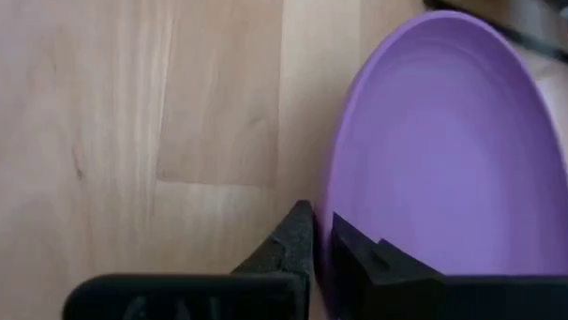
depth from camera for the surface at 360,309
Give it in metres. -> The camera is separated from the surface at 360,309 by 0.064 metres.
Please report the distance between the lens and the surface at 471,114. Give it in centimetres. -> The estimated depth of the surface at 471,114 from the camera is 17.0 centimetres.
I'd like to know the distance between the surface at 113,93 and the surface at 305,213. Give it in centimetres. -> Taking depth into account, the surface at 113,93 and the surface at 305,213 are 7.7 centimetres apart.
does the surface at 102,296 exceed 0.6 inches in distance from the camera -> yes
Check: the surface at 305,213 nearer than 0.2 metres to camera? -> yes
